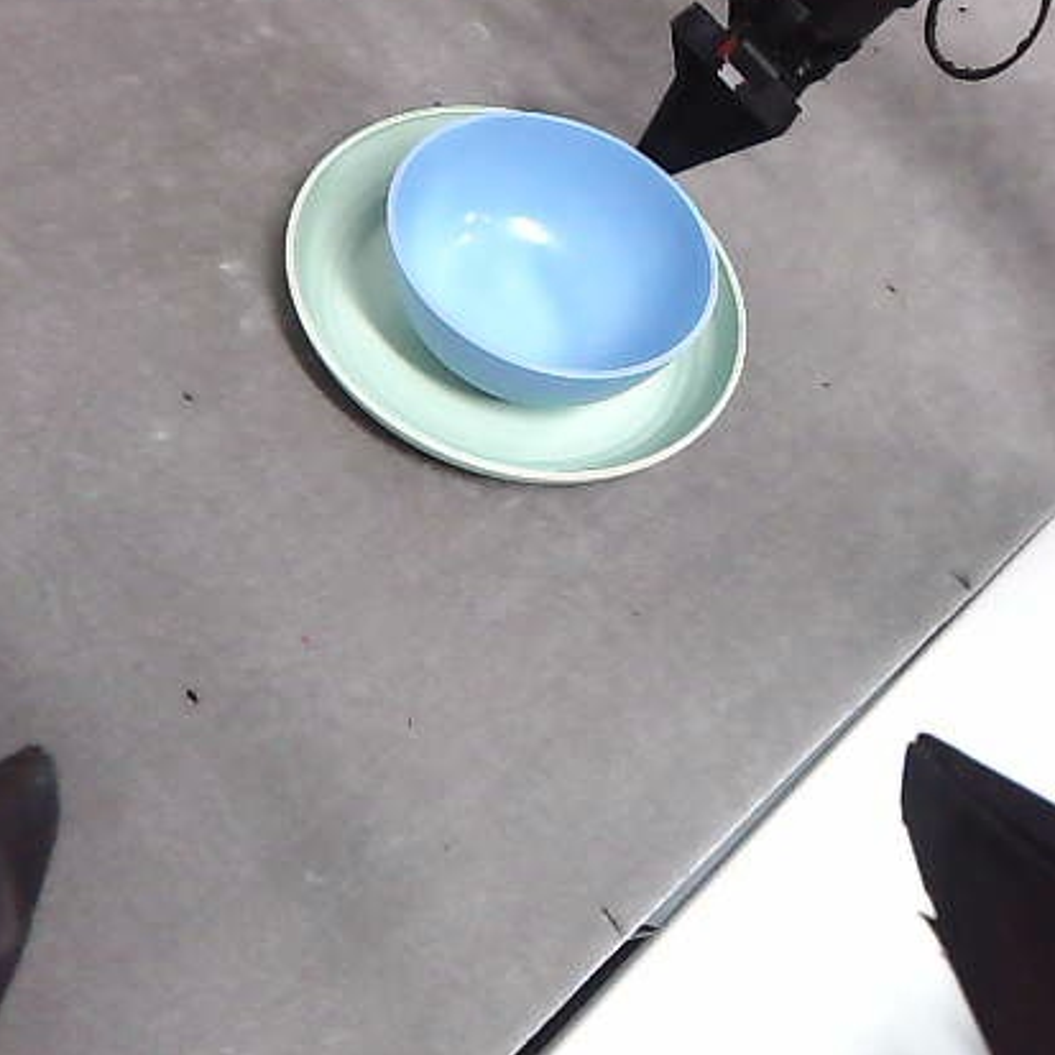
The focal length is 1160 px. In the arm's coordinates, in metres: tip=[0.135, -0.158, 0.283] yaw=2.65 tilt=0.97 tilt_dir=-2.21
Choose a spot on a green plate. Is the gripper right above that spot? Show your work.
Green plate: at (343, 269)
Going straight down, the gripper lands: below the image
Error right in the image ≈ -0.011 m
Error up in the image ≈ 0.312 m
Image right, in the arm's axes = (cos(yaw), sin(yaw)) = (cos(2.65), sin(2.65)) = (-0.882, 0.472)
Image up, in the arm's axes = (-sin(yaw), cos(yaw)) = (-0.472, -0.882)
Move = error right × image right + error up × image up = -0.011 × (-0.882, 0.472) + 0.312 × (-0.472, -0.882) = (-0.138, -0.280) m
New position = tip + move = (0.135, -0.158) + (-0.138, -0.280) = (-0.003, -0.438) m
Length of the move = √((-0.138)² + (-0.280)²) = 0.312 m
Lined up (within 0.02 m)? 0.312 ≥ 0.02, so no
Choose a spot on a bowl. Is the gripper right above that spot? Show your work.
Bowl: at (553, 251)
Going straight down, the gripper lands: below the image
Error right in the image ≈ 0.080 m
Error up in the image ≈ 0.336 m
Image right, in the arm's axes = (cos(yaw), sin(yaw)) = (cos(2.65), sin(2.65)) = (-0.882, 0.472)
Image up, in the arm's axes = (-sin(yaw), cos(yaw)) = (-0.472, -0.882)
Move = error right × image right + error up × image up = 0.080 × (-0.882, 0.472) + 0.336 × (-0.472, -0.882) = (-0.229, -0.259) m
New position = tip + move = (0.135, -0.158) + (-0.229, -0.259) = (-0.094, -0.417) m
Length of the move = √((-0.229)² + (-0.259)²) = 0.346 m
Lined up (within 0.02 m)? 0.346 ≥ 0.02, so no
